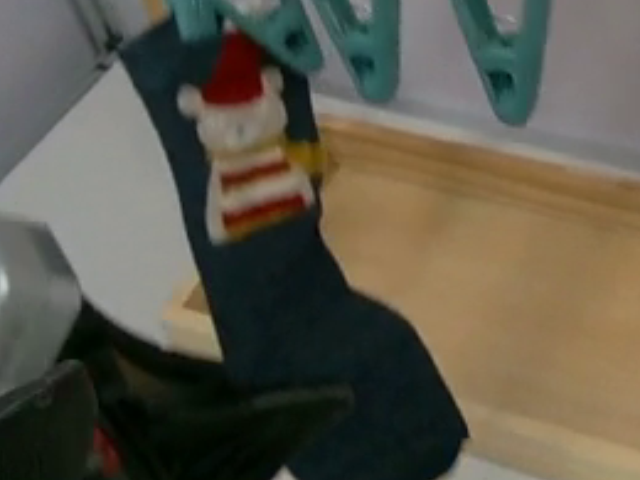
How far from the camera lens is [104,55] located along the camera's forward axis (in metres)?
1.107

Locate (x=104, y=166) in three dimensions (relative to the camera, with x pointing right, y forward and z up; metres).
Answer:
(-0.202, 0.938, 0.070)

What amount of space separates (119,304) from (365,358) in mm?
457

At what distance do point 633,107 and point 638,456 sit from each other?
32.9cm

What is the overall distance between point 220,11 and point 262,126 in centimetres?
4.4

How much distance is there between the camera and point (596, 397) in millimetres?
659

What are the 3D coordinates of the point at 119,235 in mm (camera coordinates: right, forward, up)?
(-175, 872, 4)

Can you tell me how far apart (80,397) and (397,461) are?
0.951ft

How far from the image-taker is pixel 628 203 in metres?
0.728

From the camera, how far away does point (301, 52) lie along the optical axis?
0.354 m

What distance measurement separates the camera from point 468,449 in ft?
2.143

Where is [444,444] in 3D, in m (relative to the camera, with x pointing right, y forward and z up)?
(0.056, 0.424, -0.091)

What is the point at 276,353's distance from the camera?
15.01 inches

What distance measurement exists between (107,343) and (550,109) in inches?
23.48

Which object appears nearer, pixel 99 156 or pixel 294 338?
pixel 294 338

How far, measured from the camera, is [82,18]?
1078 mm

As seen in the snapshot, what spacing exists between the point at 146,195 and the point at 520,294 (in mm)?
361

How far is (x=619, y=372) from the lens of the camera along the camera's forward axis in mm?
668

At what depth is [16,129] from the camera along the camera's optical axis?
1046 millimetres
